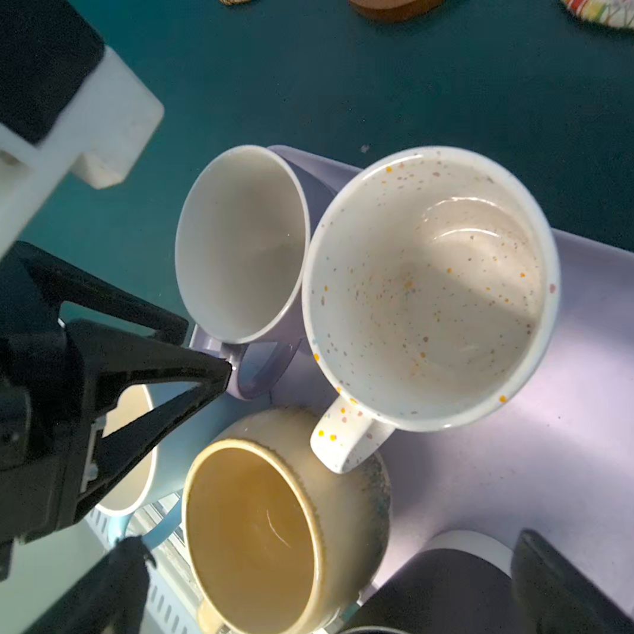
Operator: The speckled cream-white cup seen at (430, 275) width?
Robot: 8.6 cm
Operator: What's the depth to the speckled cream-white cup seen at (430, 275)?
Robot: 22.6 cm
